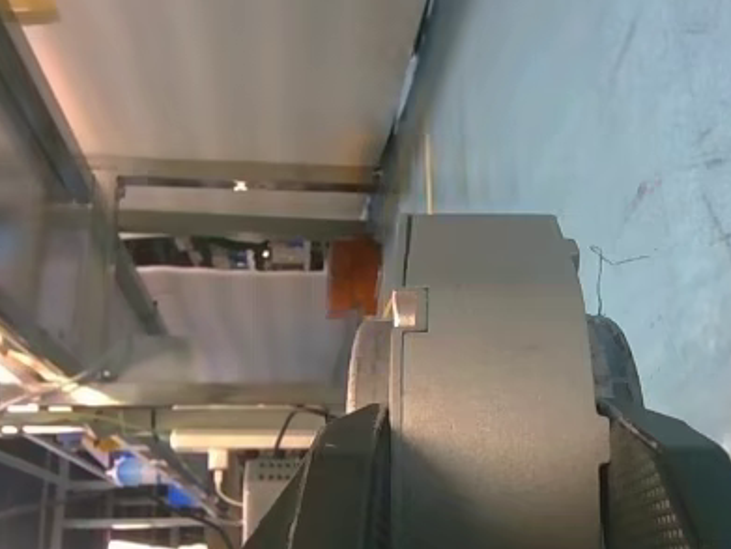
How far from the camera would you say the surface at (571, 114) is? -> 34.7 centimeters
Which is more close to camera, the surface at (111, 249) or the surface at (376, 47)? -> The surface at (376, 47)
checking depth order, the surface at (621, 247) or the surface at (625, 436) nearer the camera? -> The surface at (625, 436)
what's the real distance the surface at (571, 114) to the surface at (533, 228) -> 24.9 centimeters
depth check: the surface at (397, 413) vs the surface at (533, 228), which is farther -> The surface at (533, 228)
How distant is the surface at (625, 436) from the surface at (621, 247)? -> 21.9 centimeters
Straight-line distance, the surface at (376, 47) to the surface at (111, 249)? -> 51.5 centimeters
